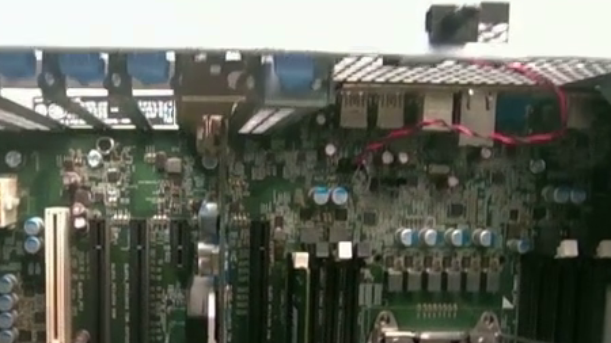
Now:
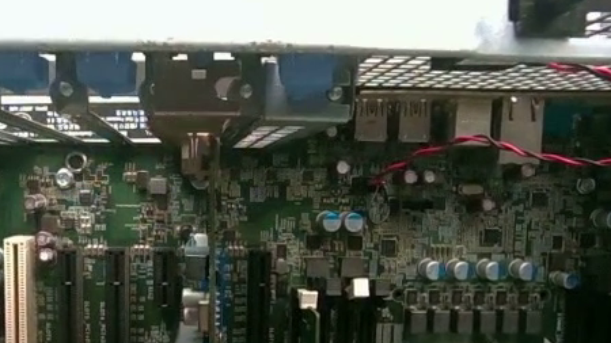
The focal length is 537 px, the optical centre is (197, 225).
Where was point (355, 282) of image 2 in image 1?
[340, 245]
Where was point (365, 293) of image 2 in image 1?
[349, 254]
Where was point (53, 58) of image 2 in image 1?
[107, 57]
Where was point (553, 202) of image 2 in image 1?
[510, 181]
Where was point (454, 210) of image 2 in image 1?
[425, 187]
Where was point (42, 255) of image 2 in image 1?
[77, 223]
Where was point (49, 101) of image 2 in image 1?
[103, 91]
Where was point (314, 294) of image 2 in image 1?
[305, 256]
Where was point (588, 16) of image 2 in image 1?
[479, 27]
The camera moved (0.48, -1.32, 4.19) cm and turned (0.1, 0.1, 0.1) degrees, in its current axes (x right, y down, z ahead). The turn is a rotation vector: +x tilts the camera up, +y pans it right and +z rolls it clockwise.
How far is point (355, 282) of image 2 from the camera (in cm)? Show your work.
Match in image 1: (340, 245)
Lens distortion: small
Corrected for the turn = (340, 245) rotated by (-0.1, -0.1, -0.1) degrees = (339, 246)
Disparity in y = 246 − 282 = -36 px
Pixels from centre = 246 − 225 = 21 px
Depth = (focal length × move down − pixels from centre × move ahead) ÷ disparity = (537 × (-1.32) − 21 × 4.19) ÷ (-36) = (-708.84 − 87.99) ÷ (-36) = -796.83 ÷ (-36) = 22.1 cm
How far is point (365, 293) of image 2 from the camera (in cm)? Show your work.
Match in image 1: (349, 254)
Lens distortion: small
Corrected for the turn = (349, 254) rotated by (-0.1, -0.1, -0.1) degrees = (348, 255)
Disparity in y = 255 − 293 = -38 px
Pixels from centre = 255 − 225 = 30 px
Depth = (focal length × move down − pixels from centre × move ahead) ÷ disparity = (537 × (-1.32) − 30 × 4.19) ÷ (-38) = (-708.84 − 125.7) ÷ (-38) = -834.54 ÷ (-38) = 22.0 cm
